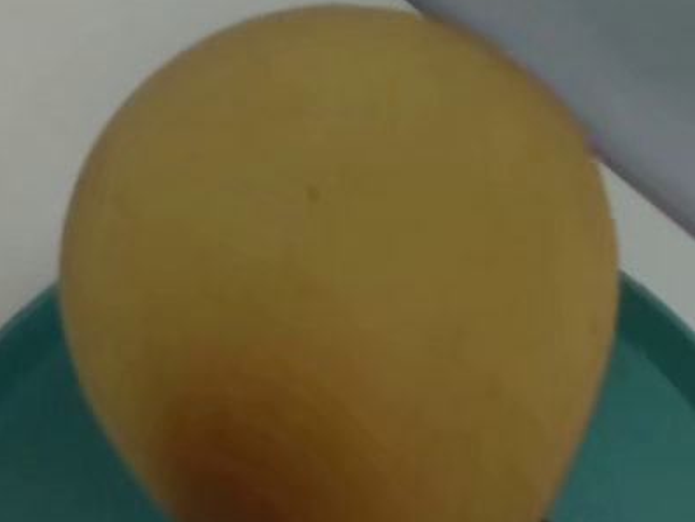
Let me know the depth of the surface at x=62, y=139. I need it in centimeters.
34.2 centimeters.
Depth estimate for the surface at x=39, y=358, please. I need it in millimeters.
301 millimeters.
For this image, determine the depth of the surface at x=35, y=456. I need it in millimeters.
288 millimeters.
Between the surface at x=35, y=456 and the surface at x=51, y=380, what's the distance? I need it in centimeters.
2.1 centimeters.
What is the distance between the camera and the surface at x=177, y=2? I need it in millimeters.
369 millimeters.
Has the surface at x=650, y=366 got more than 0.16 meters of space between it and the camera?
Yep.
